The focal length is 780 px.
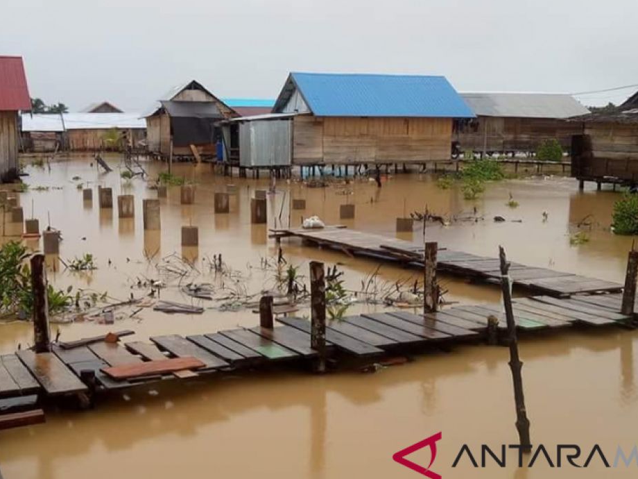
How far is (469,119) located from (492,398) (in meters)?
29.8

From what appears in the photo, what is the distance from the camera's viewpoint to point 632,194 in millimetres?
24969

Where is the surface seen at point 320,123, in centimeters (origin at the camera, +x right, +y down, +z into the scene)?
(7, -485, 3243)

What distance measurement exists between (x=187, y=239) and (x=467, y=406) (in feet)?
29.1

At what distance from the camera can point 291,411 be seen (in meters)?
6.82

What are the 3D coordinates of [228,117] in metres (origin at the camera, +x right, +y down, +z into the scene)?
(-4.92, -6.61, 42.05)

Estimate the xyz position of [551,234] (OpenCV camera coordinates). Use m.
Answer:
(5.09, -0.10, 17.23)

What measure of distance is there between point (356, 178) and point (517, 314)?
23408mm

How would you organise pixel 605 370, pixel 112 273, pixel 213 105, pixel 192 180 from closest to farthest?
pixel 605 370 < pixel 112 273 < pixel 192 180 < pixel 213 105

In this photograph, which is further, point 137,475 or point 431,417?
point 431,417

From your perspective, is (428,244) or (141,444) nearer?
(141,444)

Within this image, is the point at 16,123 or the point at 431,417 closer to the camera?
the point at 431,417

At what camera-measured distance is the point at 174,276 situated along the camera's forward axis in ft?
39.6

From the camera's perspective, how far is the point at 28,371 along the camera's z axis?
6.79 metres

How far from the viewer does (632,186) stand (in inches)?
1026

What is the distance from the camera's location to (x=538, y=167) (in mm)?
37911

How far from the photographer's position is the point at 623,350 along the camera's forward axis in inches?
336

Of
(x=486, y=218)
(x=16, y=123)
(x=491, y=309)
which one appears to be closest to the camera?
(x=491, y=309)

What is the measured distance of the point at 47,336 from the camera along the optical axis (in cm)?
731

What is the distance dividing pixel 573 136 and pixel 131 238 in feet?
60.7

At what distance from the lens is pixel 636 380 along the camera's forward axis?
7642 mm

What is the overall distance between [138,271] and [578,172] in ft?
66.8

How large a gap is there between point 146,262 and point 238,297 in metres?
3.14
